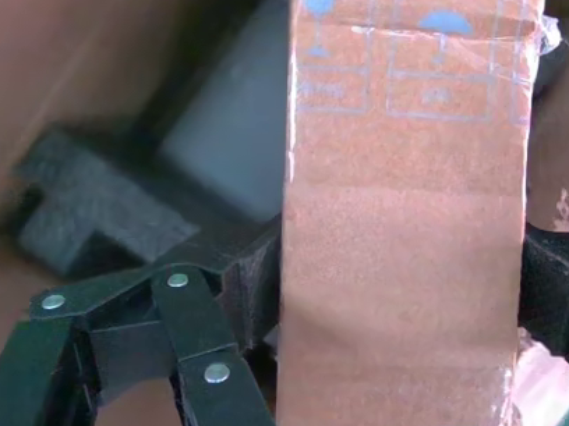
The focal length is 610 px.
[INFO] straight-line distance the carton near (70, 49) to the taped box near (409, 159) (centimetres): 31.6
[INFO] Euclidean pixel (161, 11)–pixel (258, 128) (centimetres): 12.2
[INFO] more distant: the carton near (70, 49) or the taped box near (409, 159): carton
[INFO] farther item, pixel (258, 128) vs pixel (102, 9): pixel (258, 128)
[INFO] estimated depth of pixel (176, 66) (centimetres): 50.9
